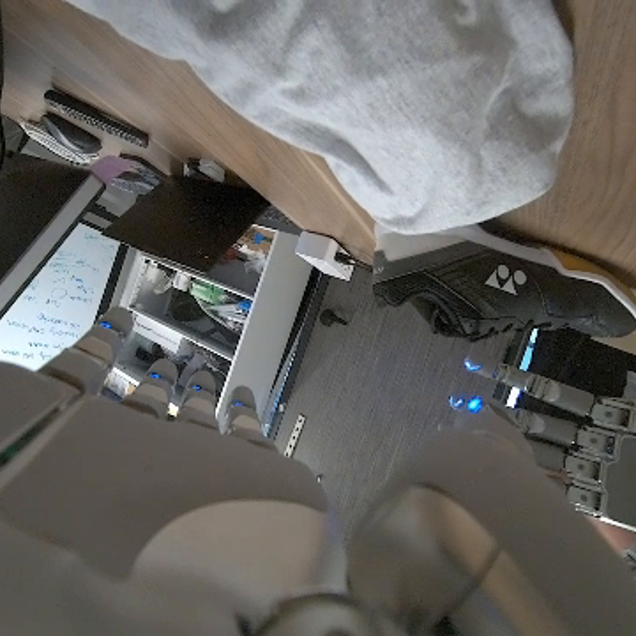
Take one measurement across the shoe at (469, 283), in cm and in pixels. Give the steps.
Real size ~ 24.5 cm
Opposite edges: (373, 285), (615, 280)
Size in pixels = sqrt((615 - 373)**2 + (285 - 280)**2) = 242 px
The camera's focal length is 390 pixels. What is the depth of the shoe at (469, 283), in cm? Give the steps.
Distance = focal length * real size / size in pixels = 390 * 24.5 / 242 = 39.5 cm
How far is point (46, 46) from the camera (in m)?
0.468
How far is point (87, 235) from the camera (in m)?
1.945
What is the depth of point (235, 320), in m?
2.130
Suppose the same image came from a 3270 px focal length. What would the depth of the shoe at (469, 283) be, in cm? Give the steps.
Distance = focal length * real size / size in pixels = 3270 * 24.5 / 242 = 331.1 cm
